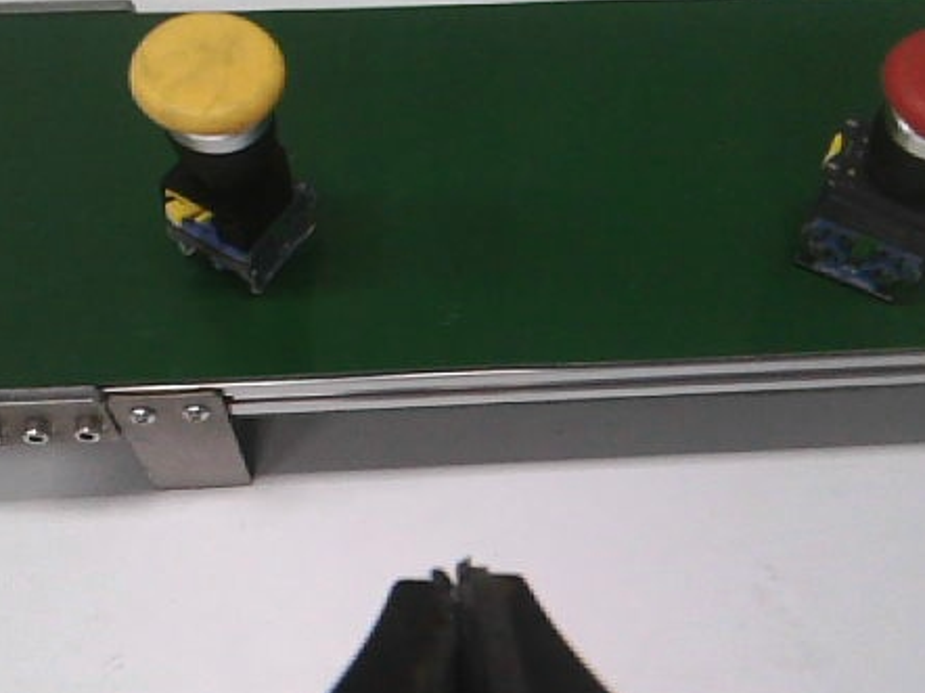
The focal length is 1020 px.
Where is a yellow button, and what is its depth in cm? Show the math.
Position in the image: (206, 70)
Edges: (130, 74), (283, 74)
Apparent size = 283 - 130 = 153 px
Physical size: about 3.8 cm
Depth = focal length * physical size / apparent size = 1020 * 3.8 / 153 = 25.3 cm
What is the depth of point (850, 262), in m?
0.32
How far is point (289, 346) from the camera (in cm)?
30.7
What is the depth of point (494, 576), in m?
0.12
